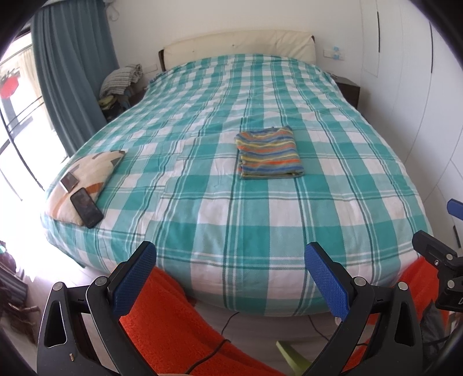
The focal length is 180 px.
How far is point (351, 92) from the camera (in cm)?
127.1
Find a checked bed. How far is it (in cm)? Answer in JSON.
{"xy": [231, 231], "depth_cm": 39.7}
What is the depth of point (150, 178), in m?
0.57
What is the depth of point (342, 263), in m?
0.30
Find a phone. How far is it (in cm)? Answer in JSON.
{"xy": [87, 207], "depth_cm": 47.4}
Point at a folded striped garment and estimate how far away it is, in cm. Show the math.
Pixel: (269, 155)
Edges: (239, 158), (297, 149)
Size in pixels = √((297 - 239)² + (158 - 149)²) = 59 px
Physical size ≈ 18.0 cm
Depth = focal length · physical size / size in pixels = 180 · 18.0 / 59 = 54.9 cm
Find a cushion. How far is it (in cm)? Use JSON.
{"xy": [87, 173], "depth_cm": 56.9}
